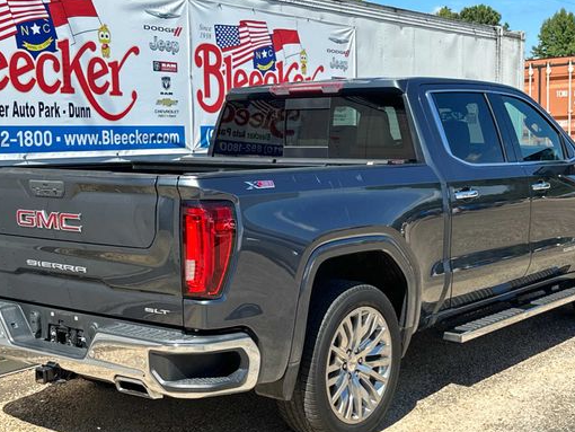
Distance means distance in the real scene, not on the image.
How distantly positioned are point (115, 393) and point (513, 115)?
3.35 meters

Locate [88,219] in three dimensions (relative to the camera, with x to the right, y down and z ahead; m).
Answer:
(-0.91, 0.02, 3.72)

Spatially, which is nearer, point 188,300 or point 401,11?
point 188,300

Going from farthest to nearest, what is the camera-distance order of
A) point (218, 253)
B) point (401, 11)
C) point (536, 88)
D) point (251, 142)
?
point (536, 88) → point (401, 11) → point (251, 142) → point (218, 253)

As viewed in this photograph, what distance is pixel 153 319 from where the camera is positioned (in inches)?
142

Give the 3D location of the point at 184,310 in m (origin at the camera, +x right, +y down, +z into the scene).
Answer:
(-0.45, 0.41, 3.51)

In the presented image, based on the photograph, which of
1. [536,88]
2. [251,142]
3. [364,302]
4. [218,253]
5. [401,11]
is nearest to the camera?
[218,253]

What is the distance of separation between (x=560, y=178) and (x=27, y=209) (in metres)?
3.80

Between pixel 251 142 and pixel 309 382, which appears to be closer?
pixel 309 382

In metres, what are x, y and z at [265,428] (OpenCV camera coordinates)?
(-0.13, 1.21, 4.62)

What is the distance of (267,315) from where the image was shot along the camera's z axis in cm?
371

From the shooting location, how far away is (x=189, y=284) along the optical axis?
3490 mm

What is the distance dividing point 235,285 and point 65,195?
0.94 metres

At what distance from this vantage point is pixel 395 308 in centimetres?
476

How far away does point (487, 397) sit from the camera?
200 inches

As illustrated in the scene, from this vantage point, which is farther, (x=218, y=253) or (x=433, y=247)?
(x=433, y=247)

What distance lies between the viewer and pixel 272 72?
8.24 m

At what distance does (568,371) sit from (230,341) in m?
3.06

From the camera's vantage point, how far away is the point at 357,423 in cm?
433

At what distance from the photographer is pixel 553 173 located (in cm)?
582

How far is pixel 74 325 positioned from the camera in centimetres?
383

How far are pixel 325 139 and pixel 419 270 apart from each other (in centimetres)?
116

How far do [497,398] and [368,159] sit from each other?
5.60 feet
